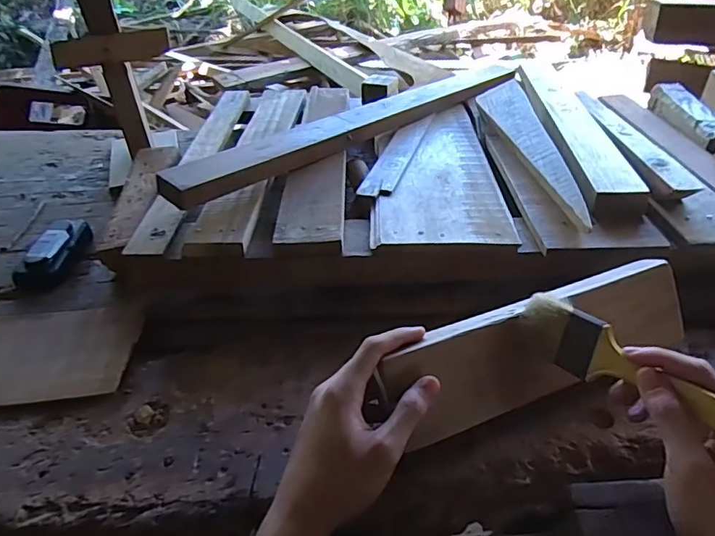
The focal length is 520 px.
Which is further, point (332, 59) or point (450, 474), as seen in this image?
point (332, 59)

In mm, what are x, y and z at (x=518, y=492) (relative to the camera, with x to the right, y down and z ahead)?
(123, 170, 402)

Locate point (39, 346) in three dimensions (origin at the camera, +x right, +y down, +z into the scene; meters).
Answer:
(-0.296, 0.072, 0.510)

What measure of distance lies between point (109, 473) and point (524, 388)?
329mm

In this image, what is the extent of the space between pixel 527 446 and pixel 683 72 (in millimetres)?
1471

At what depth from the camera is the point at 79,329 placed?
534 millimetres

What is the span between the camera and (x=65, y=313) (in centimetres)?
55.4

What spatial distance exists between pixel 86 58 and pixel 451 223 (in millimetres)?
503

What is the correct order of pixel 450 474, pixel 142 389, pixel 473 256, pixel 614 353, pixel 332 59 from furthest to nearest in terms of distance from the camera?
1. pixel 332 59
2. pixel 473 256
3. pixel 142 389
4. pixel 450 474
5. pixel 614 353

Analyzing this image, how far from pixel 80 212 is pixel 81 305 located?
0.646 ft

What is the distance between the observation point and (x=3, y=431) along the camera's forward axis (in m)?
0.452

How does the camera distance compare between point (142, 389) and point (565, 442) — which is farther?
point (142, 389)

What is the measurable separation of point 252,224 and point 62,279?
9.02 inches

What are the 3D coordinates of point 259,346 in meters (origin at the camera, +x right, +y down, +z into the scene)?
(-0.093, 0.075, 0.514)

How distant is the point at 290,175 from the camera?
0.620 meters

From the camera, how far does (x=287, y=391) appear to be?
1.562 feet

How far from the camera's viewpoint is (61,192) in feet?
2.429

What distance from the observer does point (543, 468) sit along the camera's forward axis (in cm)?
41.0

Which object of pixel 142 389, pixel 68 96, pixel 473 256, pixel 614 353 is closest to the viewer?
pixel 614 353

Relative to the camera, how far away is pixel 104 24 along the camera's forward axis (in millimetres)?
665

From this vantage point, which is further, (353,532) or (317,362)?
(317,362)

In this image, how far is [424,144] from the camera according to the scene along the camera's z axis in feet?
2.342

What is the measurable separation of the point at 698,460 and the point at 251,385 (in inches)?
13.52
